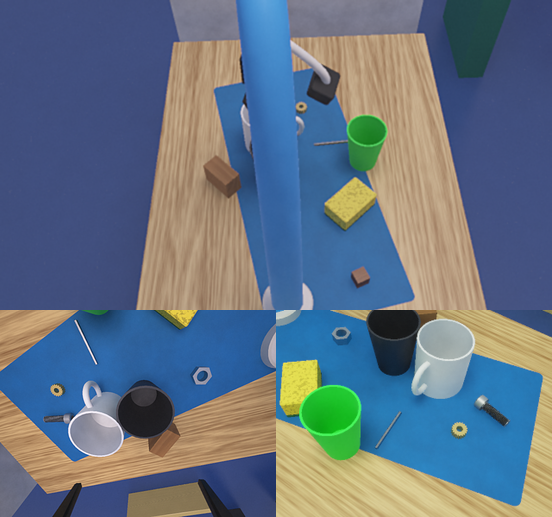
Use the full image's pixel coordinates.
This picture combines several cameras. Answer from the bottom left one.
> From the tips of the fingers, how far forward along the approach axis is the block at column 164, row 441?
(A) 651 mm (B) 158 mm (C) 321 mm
(B) 158 mm
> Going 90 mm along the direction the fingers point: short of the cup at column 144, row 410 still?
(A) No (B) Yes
(B) Yes
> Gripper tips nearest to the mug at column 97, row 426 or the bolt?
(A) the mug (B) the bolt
(A) the mug
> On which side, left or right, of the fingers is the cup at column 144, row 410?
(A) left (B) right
(B) right
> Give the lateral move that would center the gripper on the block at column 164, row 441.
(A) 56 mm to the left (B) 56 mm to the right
(B) 56 mm to the right
